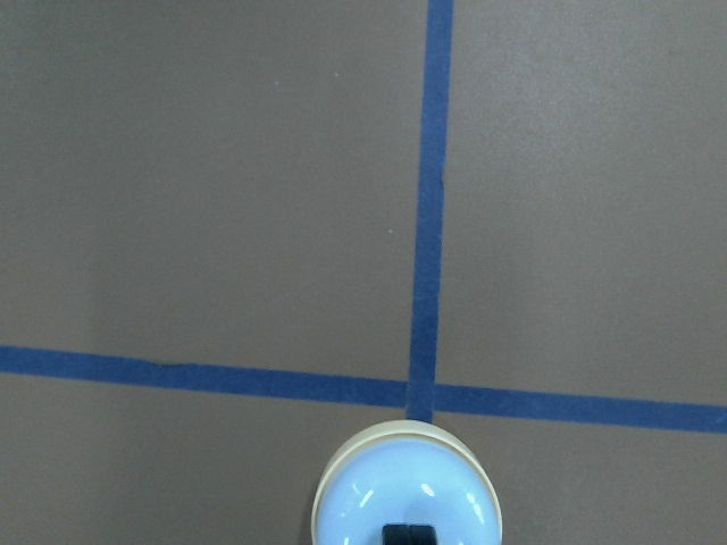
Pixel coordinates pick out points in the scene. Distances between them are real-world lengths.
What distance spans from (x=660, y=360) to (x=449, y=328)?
0.254ft

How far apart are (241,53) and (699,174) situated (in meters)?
0.179

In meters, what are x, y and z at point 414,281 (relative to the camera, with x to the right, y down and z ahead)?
(0.019, 0.004, 0.195)

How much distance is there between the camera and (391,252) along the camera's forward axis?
0.197 meters

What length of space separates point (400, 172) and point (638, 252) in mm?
93

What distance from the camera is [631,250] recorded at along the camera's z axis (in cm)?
19.4

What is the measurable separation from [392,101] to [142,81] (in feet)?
0.318

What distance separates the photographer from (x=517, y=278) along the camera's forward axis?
0.638ft

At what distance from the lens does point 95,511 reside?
19.1cm

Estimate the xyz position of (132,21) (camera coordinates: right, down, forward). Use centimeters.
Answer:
(-9.0, -9.8, 20.4)

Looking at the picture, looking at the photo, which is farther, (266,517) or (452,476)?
(266,517)

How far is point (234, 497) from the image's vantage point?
191mm

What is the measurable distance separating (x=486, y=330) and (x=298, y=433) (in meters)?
0.078

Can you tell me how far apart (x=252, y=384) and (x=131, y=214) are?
3.15 inches

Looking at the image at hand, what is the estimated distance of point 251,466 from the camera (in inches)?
7.53

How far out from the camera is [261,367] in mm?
194

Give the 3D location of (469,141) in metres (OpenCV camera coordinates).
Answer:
(0.040, -0.049, 0.198)

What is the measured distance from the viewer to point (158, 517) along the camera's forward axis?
0.191 meters

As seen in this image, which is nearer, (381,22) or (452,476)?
(452,476)

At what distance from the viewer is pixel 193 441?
7.57 inches

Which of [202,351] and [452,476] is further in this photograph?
[202,351]
